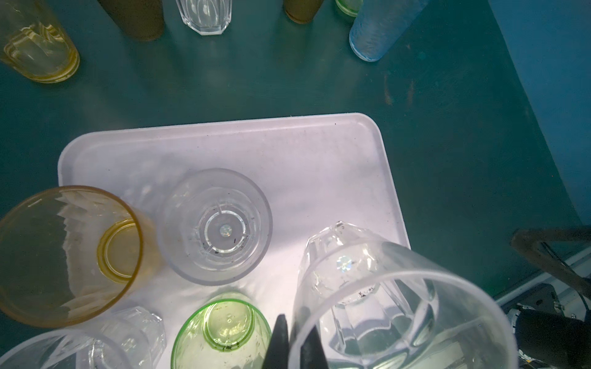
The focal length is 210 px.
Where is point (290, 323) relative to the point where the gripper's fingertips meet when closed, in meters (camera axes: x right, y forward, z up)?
(-0.001, 0.146, -0.081)

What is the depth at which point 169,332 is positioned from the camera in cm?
21.1

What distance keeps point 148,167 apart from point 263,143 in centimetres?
13.3

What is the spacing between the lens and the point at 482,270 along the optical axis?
320 mm

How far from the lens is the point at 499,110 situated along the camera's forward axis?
15.37 inches

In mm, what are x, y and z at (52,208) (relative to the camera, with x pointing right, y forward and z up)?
(-165, 142, -3)

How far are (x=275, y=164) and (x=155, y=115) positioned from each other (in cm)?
15.0

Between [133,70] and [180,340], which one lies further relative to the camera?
[133,70]

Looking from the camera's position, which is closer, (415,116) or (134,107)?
(134,107)

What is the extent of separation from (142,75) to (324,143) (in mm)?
239

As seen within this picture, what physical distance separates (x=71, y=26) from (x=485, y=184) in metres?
0.62

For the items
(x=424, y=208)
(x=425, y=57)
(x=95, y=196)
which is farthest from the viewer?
(x=425, y=57)

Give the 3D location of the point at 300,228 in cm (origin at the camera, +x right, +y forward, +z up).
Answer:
(1.2, 26.1, -3.1)

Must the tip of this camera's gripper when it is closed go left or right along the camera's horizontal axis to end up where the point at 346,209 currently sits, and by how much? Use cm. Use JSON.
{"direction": "right", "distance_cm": 7.6}

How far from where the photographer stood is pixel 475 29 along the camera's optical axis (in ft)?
1.36

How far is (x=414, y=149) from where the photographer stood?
327mm

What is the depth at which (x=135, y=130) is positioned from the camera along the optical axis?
230 mm

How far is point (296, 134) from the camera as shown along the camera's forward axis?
0.28 meters

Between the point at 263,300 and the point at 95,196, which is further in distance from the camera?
the point at 263,300

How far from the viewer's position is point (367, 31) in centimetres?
28.7

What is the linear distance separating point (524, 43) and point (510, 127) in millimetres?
183

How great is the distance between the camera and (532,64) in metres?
0.42

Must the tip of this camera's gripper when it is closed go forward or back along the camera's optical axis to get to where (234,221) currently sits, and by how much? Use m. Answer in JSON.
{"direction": "forward", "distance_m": 0.149}

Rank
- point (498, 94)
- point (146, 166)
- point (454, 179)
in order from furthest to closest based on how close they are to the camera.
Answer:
point (498, 94), point (454, 179), point (146, 166)

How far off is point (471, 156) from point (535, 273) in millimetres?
208

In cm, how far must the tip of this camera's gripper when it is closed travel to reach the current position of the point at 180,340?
12.2

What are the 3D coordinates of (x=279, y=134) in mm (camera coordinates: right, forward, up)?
(-16, 275, 84)
